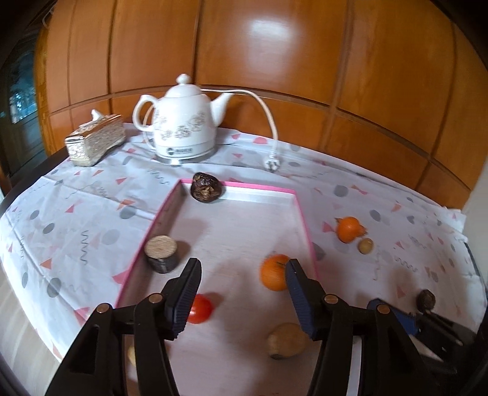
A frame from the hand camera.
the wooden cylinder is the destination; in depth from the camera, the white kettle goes closer
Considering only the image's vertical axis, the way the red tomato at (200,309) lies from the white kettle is down.
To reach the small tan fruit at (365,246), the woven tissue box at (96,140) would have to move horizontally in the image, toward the right.
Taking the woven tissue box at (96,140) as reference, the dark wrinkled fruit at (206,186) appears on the right side in the photo.
